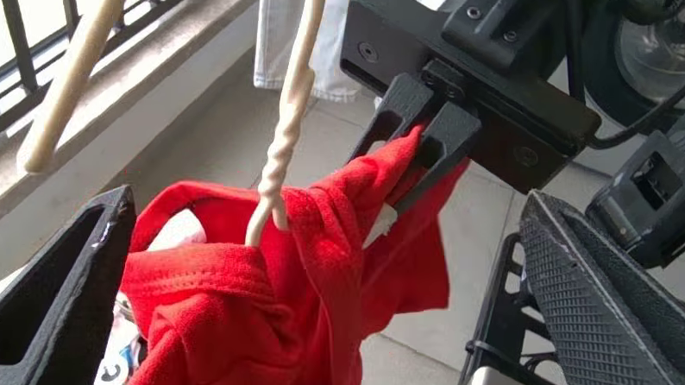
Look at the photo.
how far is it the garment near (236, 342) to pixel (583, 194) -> 156.5 cm
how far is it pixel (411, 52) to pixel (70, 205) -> 97.5 cm
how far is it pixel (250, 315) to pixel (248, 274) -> 1.2 cm
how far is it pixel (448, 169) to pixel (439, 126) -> 1.9 cm
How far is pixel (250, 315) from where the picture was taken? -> 16.4 cm
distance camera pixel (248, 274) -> 16.4 cm
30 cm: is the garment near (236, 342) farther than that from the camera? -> no
